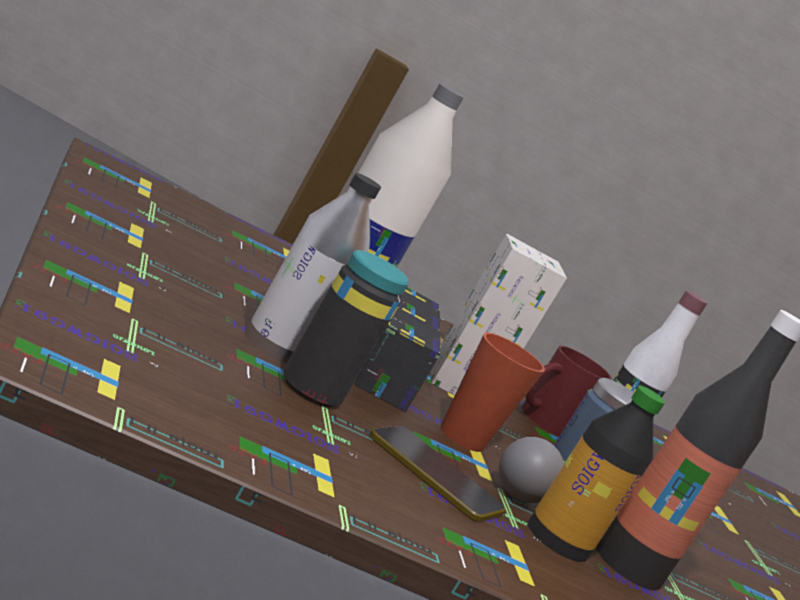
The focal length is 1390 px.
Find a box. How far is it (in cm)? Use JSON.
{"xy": [499, 307], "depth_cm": 158.8}
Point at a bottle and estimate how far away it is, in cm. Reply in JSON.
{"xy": [696, 465], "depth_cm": 133.9}
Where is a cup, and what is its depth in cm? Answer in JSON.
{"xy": [490, 391], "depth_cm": 144.6}
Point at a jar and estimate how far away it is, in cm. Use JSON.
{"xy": [345, 329], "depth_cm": 132.7}
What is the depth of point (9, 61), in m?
4.827
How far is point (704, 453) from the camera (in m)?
1.335
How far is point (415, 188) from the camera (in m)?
1.461
